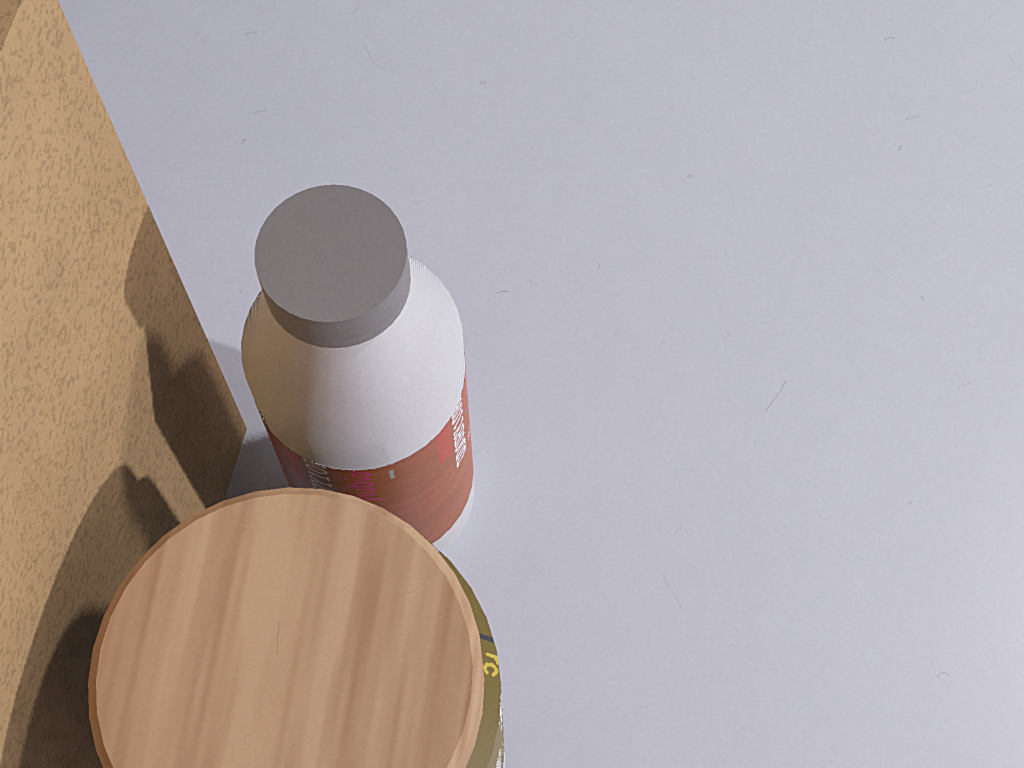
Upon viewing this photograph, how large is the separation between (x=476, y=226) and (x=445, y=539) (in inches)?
3.95

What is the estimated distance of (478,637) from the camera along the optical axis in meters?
0.329

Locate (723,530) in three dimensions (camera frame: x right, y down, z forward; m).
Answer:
(0.059, 0.041, 0.460)

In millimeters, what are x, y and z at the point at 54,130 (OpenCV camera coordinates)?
(-79, -44, 289)

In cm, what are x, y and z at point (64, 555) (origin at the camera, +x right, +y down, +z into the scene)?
(-9.2, 3.5, 34.3)

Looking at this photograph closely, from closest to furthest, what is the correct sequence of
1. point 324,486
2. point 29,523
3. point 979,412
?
point 29,523, point 324,486, point 979,412

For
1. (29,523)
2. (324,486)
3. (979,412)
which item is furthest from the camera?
(979,412)

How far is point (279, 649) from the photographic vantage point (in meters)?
0.326

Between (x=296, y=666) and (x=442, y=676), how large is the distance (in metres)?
0.029

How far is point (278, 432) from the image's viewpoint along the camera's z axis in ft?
1.210

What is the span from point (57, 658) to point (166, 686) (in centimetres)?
4.2

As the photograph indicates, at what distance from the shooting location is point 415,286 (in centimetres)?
34.8

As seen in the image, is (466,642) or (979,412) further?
(979,412)

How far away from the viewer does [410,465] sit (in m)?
0.380

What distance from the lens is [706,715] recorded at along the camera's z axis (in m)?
0.441

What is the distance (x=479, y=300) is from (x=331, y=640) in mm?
178

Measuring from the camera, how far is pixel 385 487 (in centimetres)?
38.7

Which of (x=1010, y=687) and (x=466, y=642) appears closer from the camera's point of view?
(x=466, y=642)

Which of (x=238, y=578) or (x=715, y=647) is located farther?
(x=715, y=647)

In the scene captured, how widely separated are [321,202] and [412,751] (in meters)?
0.109

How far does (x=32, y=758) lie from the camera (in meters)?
0.352

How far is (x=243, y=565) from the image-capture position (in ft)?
1.091

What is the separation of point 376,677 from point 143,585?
0.166 ft
